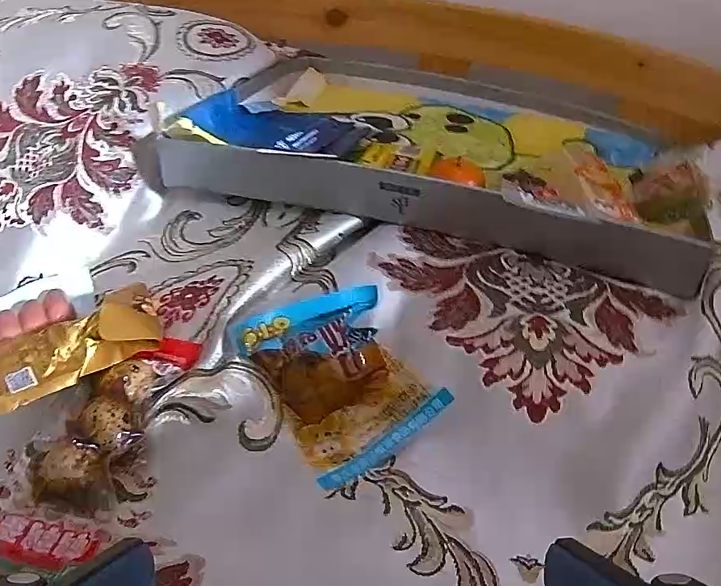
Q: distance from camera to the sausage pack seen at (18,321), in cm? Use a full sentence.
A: Seen from the camera, the sausage pack seen at (18,321) lies at a depth of 29.2 centimeters.
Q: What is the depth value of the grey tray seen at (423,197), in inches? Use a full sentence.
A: From the lens, the grey tray seen at (423,197) is about 13.3 inches away.
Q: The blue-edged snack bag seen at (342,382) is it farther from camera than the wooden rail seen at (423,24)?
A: No.
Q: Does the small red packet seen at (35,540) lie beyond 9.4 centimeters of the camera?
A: Yes.
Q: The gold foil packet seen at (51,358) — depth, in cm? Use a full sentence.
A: Relative to the camera, the gold foil packet seen at (51,358) sits at a depth of 26.1 centimeters.
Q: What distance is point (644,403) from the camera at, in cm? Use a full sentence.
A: Relative to the camera, point (644,403) sits at a depth of 25.5 centimeters.
